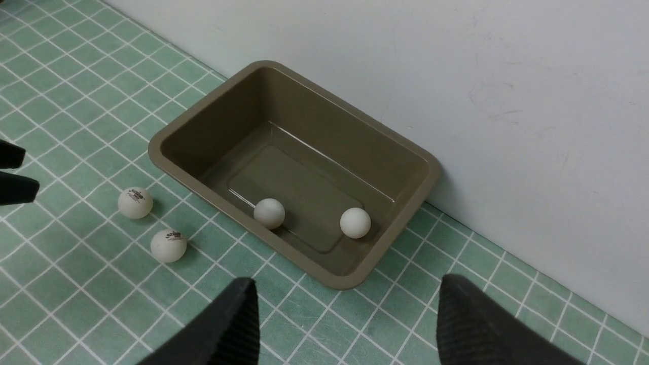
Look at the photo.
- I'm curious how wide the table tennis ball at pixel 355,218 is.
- 3.9cm
